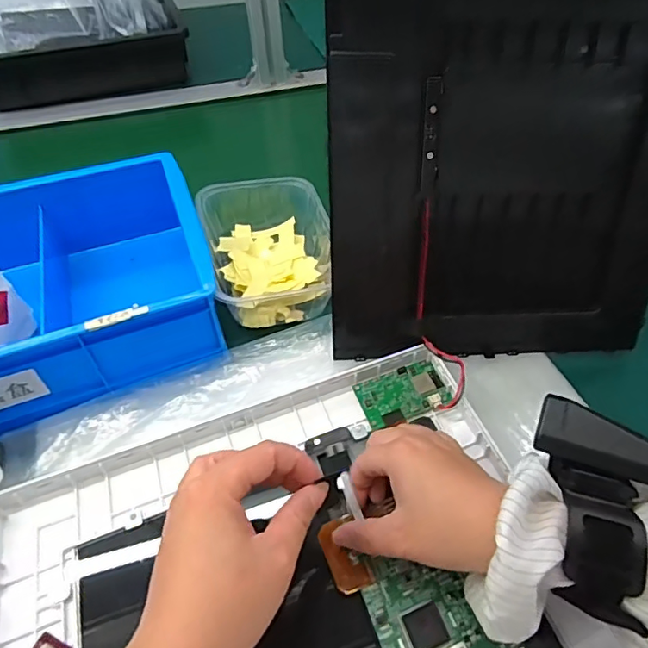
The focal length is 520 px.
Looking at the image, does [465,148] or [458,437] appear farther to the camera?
[458,437]

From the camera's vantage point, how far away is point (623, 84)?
0.293 m

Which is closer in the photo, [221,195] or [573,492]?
[573,492]

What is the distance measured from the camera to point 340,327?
1.299ft

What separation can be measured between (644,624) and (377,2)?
0.334 metres

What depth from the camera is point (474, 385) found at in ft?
1.300

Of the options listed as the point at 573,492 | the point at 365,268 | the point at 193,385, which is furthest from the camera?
the point at 193,385

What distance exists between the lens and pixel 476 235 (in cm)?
35.8

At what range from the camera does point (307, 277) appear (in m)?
0.463

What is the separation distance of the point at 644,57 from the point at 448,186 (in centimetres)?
13.7

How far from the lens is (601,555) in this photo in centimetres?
24.0

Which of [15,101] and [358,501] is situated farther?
[15,101]

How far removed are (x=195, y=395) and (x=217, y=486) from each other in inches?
6.40

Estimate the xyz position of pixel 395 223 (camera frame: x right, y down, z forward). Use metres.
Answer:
(0.049, -0.068, 0.345)

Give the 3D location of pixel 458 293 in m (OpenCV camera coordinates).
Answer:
(0.101, -0.023, 0.381)

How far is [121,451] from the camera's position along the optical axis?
0.376 m

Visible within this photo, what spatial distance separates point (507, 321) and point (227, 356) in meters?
0.220

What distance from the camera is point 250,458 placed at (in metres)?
0.260

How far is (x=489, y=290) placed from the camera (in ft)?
1.258

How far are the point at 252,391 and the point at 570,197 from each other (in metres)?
0.268

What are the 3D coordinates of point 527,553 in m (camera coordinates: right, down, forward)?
(0.090, 0.100, 0.232)

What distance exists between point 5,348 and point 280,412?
17.9 cm

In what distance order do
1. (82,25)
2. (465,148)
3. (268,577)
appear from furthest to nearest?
(82,25), (465,148), (268,577)
